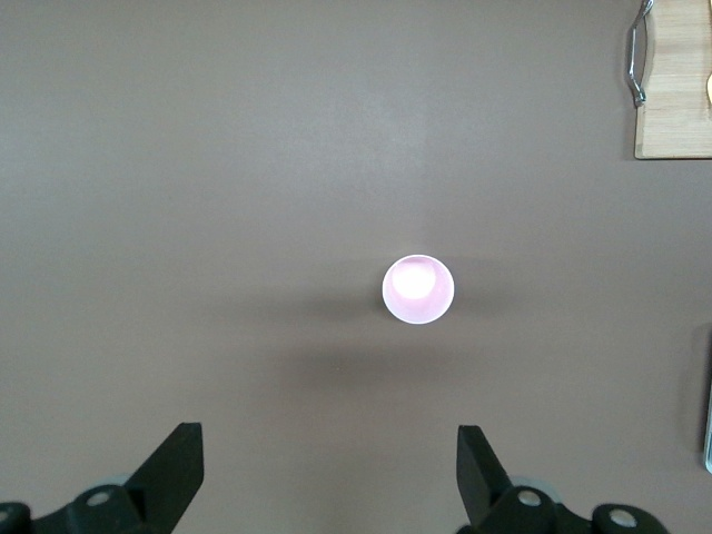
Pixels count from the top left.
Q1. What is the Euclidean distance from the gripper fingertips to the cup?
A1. Around 38.8 cm to the cup.

